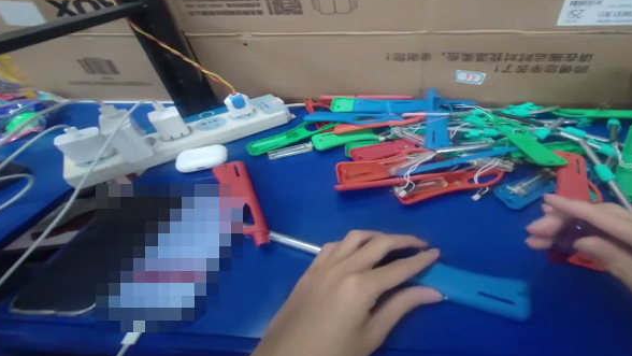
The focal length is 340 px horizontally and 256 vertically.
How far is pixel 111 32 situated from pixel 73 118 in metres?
0.240

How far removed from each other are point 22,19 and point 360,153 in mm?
578

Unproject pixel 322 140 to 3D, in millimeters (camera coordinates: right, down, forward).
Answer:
(9, -65, 470)

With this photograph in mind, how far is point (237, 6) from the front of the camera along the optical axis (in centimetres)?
42.5

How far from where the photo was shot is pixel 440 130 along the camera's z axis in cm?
43.5

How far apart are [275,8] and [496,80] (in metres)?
0.349

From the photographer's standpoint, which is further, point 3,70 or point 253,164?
point 3,70

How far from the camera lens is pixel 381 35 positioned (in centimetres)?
41.7

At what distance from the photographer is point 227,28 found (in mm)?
466

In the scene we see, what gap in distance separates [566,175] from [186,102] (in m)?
0.581

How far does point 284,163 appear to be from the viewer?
1.583ft

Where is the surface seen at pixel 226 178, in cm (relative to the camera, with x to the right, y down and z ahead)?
(-10.1, -0.4, 44.0)

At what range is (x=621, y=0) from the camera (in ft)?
0.981

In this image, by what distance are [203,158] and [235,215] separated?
13.2 centimetres

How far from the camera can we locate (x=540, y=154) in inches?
14.41

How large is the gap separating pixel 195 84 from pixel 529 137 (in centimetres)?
52.8

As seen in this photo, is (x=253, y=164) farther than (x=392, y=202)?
Yes

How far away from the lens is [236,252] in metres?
0.389

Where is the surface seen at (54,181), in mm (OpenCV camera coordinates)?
(-329, -4, 529)

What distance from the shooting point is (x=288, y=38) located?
0.457 metres
